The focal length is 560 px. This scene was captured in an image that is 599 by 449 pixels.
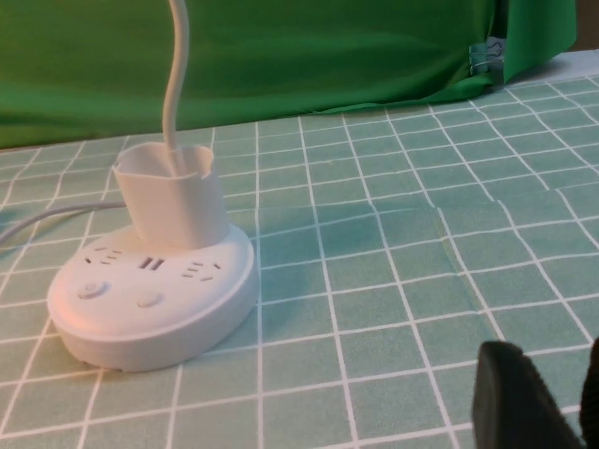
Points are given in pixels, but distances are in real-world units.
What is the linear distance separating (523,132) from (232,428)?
403 mm

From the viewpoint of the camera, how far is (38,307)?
408 millimetres

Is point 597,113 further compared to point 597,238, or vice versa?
point 597,113

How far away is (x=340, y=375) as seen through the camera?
32.2 centimetres

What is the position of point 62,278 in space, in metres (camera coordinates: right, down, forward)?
(-0.155, 0.035, 0.382)

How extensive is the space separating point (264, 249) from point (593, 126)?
0.348 m

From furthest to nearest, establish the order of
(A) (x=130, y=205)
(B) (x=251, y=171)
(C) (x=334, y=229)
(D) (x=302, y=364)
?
(B) (x=251, y=171)
(C) (x=334, y=229)
(A) (x=130, y=205)
(D) (x=302, y=364)

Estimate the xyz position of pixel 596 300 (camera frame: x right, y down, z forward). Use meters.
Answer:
(0.186, 0.048, 0.346)

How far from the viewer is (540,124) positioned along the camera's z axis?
0.554 metres

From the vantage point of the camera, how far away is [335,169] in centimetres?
52.6

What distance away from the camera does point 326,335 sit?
0.350m

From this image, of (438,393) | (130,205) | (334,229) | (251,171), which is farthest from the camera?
(251,171)

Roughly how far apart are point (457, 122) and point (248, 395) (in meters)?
0.380

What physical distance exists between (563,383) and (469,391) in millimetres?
51

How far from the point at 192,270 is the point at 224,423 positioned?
105 millimetres

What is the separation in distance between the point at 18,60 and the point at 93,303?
1.246 feet

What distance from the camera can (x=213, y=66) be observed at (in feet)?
2.010

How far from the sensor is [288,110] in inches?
24.82

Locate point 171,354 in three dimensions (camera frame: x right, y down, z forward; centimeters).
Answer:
(-7.5, 7.7, 33.9)

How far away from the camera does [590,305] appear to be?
1.126 ft

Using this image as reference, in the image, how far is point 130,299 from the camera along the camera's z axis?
351mm

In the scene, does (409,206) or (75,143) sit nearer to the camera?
(409,206)

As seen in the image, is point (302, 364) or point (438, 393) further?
point (302, 364)
